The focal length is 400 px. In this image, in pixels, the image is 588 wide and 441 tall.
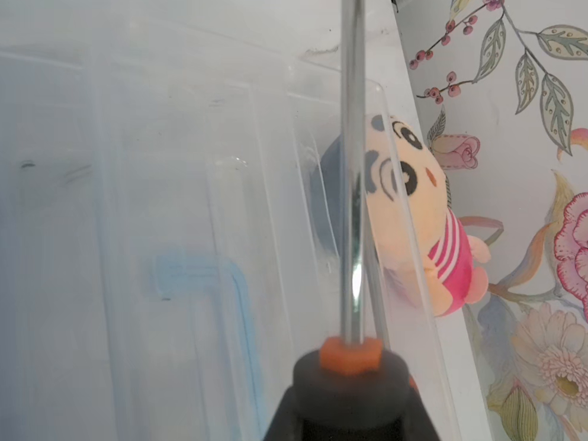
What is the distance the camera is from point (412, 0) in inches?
21.29

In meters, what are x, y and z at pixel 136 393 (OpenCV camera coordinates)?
(-0.075, 0.079, 0.219)

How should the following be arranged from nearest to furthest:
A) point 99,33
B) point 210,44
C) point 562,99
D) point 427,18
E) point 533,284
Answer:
point 99,33 < point 210,44 < point 562,99 < point 533,284 < point 427,18

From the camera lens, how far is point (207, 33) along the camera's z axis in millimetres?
288

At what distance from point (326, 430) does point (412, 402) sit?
19 millimetres

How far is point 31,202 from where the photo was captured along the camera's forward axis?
207mm

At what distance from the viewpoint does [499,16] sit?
1.473 ft

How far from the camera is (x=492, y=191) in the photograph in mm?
471

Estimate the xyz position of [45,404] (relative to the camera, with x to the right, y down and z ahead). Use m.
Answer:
(-0.105, 0.073, 0.197)

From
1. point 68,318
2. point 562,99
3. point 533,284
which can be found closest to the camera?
point 68,318

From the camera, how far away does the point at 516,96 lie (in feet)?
1.442

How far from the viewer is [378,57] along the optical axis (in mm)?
425

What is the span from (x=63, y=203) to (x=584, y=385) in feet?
1.648

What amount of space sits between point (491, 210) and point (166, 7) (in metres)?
0.409

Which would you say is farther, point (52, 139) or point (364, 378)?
point (52, 139)

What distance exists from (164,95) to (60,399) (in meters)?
0.160

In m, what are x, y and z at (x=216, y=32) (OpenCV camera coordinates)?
(-0.055, -0.130, 0.294)

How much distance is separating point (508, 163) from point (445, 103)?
4.60 inches

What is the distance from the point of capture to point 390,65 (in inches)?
17.22

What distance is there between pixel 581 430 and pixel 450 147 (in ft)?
1.115

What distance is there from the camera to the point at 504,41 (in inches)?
17.58

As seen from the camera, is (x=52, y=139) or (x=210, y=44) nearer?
(x=52, y=139)

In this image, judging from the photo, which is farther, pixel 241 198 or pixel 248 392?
pixel 241 198
